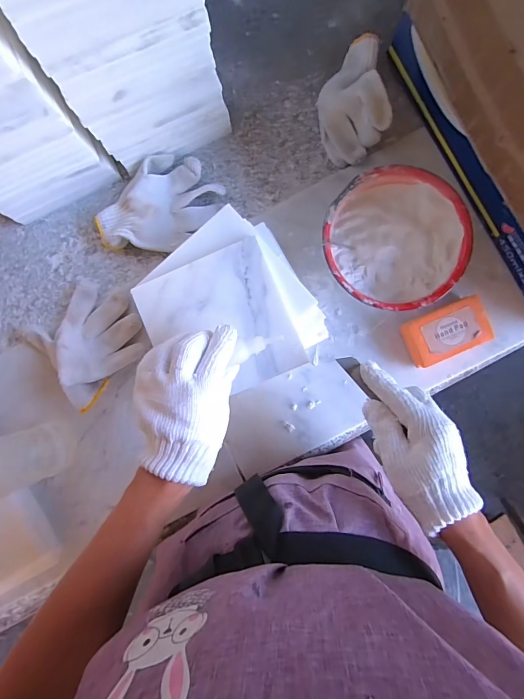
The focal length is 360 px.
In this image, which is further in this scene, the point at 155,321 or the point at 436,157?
the point at 436,157

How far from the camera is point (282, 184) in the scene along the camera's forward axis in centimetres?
48.8

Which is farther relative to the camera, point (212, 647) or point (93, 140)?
point (93, 140)

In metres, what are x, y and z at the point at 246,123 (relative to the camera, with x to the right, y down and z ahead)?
(-0.022, -0.311, 0.493)

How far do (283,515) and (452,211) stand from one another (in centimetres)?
38.5

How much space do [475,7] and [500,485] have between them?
1.25 m

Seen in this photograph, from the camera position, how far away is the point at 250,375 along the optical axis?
38.8cm

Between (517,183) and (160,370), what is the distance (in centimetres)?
39.9

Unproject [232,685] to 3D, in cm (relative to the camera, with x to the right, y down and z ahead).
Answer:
(-1.3, 14.9, 15.9)

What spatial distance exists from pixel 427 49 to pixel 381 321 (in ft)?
1.00

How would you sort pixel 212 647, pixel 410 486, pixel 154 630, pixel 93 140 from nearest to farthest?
1. pixel 212 647
2. pixel 154 630
3. pixel 410 486
4. pixel 93 140

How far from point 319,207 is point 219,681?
46.4 cm

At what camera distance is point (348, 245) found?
1.425ft

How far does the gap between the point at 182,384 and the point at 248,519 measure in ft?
0.47

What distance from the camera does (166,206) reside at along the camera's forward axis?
477 millimetres

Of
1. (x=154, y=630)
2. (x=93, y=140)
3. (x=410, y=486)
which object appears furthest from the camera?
(x=93, y=140)

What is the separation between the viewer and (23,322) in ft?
1.63

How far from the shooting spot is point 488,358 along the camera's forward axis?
460 mm

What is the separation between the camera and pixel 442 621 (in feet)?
0.72

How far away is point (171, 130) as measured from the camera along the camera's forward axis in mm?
444

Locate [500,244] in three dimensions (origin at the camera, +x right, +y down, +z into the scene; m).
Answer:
(0.296, -0.131, 0.446)

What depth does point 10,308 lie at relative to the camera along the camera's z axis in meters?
0.50
